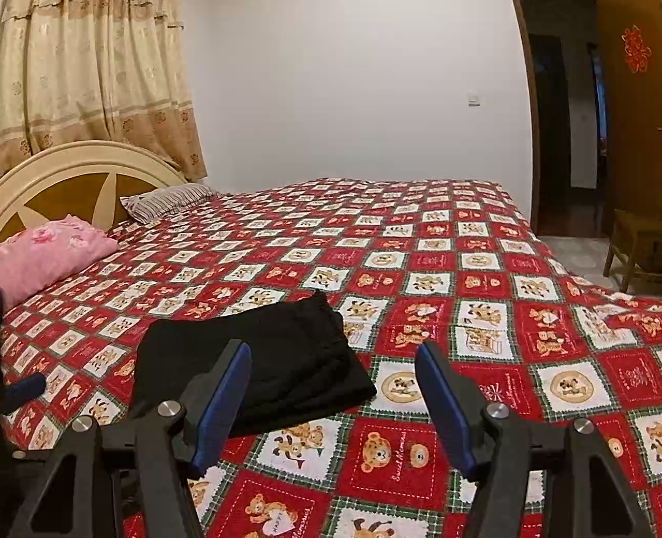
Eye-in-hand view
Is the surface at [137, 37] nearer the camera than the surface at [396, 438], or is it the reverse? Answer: the surface at [396, 438]
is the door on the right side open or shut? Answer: The door is open.
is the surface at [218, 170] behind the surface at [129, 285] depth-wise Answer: yes
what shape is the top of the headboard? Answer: a rounded arch
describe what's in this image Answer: Two gripper jaws with blue pads in front of a bed covered in a red and white checkered teddy bear sheet, with a folded black cloth item on it, two pillows near a wooden headboard, a curtain on the left and a doorway on the right.
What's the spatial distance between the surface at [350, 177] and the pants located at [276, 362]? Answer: 2.121m
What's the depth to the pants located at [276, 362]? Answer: 0.366m
